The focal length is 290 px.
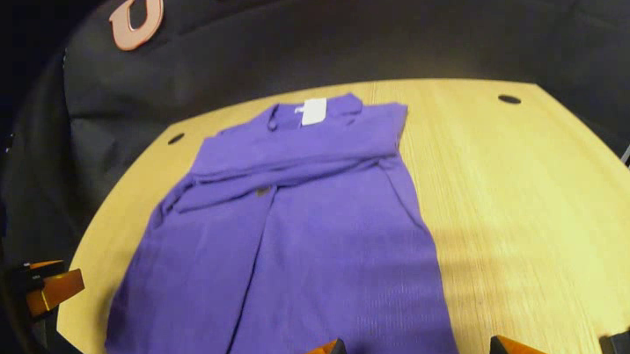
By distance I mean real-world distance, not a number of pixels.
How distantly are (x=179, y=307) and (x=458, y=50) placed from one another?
2.422ft

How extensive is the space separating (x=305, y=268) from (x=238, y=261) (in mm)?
76

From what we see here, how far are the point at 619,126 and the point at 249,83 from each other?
1042 mm

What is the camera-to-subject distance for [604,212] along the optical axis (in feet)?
0.663

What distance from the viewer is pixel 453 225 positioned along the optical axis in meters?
0.250

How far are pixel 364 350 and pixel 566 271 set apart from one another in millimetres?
201

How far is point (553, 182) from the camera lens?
266 mm

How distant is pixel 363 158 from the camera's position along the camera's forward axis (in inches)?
14.19

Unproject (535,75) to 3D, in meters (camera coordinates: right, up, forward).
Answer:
(0.523, 0.347, 0.531)

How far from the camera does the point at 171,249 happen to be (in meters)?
0.322

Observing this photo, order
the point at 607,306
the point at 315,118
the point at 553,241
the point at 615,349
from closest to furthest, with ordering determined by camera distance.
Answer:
the point at 615,349, the point at 607,306, the point at 553,241, the point at 315,118

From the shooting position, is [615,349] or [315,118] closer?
[615,349]

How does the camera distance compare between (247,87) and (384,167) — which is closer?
(384,167)

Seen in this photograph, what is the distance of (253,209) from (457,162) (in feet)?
0.875

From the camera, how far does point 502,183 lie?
0.287 metres

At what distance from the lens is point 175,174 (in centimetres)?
52.7

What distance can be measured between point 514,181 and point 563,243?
0.118 meters

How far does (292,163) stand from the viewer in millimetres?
373

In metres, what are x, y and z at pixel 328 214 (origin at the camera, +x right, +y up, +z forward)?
(0.014, -0.045, 0.295)

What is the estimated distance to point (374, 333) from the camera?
176 mm

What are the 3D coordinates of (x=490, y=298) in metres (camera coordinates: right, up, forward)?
(0.137, -0.109, 0.173)

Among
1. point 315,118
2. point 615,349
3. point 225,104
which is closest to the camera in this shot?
point 615,349

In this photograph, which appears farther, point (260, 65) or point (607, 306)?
point (260, 65)
